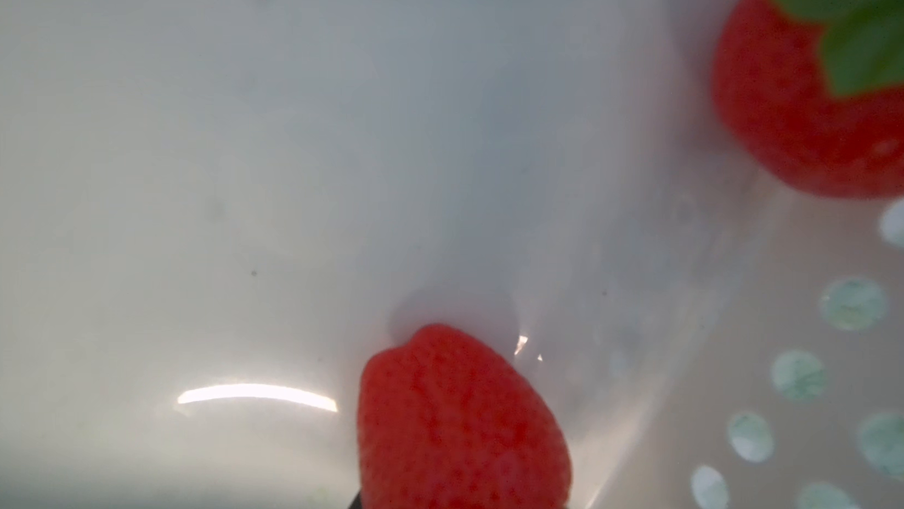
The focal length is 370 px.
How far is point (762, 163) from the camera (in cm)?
6.6
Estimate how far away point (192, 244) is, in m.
0.067
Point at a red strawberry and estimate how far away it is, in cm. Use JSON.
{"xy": [430, 480], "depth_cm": 6.0}
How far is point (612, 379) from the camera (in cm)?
9.0
